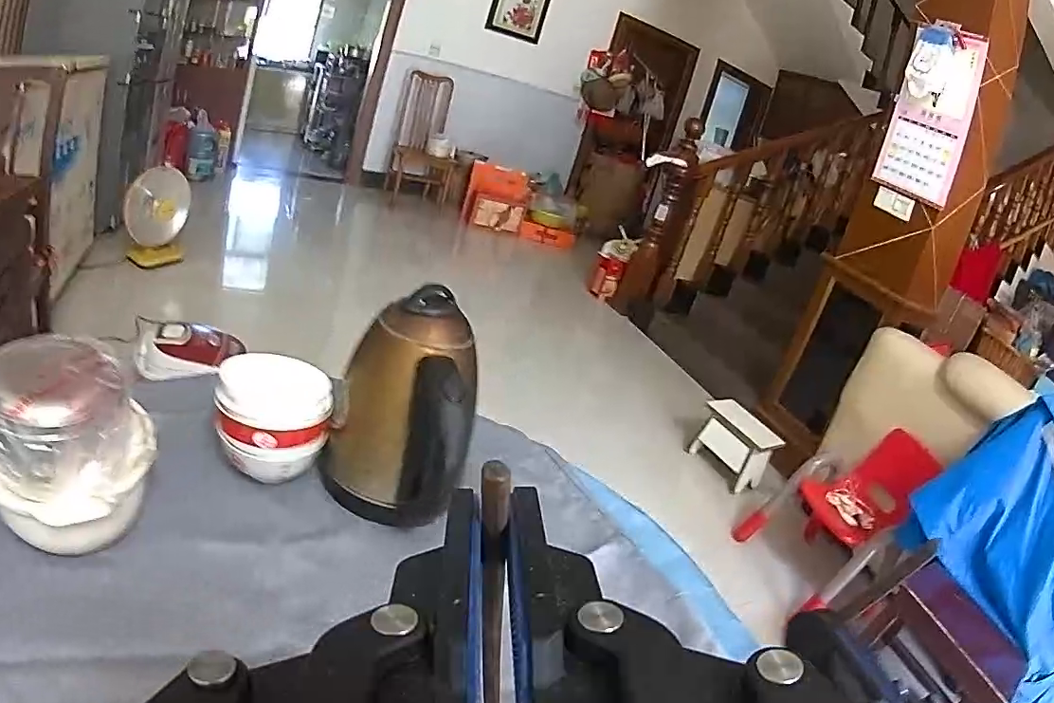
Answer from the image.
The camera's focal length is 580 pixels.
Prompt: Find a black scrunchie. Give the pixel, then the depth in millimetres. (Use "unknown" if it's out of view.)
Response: unknown

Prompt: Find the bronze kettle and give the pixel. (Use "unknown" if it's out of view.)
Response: [405, 412]

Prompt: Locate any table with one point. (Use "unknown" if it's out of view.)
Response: [104, 615]

